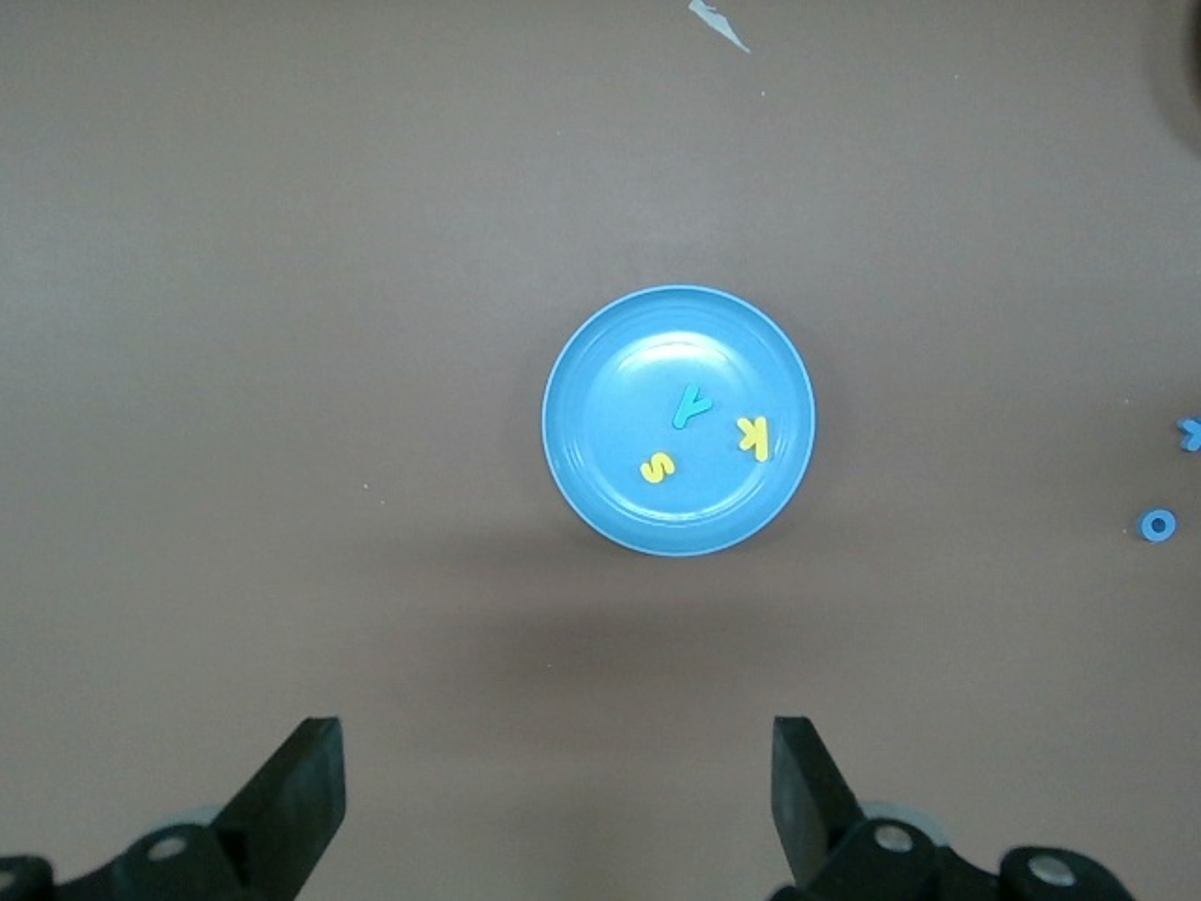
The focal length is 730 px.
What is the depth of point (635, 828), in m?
0.59
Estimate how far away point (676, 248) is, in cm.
53.7
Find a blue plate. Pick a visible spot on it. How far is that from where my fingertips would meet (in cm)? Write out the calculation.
Where the fingertips would meet: pixel (560, 733), depth ≈ 16.4 cm
Blue plate: pixel (627, 368), depth ≈ 54.1 cm
Forward = object depth - fingertip depth = 54.1 - 16.4 = 37.7 cm
Right of the fingertips ≈ 2.6 cm
Down from the fingertips ≈ -12.9 cm
Straight-line distance = sqrt(forward^2 + right^2 + down^2) = sqrt(37.7^2 + 2.6^2 + (-12.9)^2) = 39.9 cm
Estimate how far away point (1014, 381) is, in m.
0.54
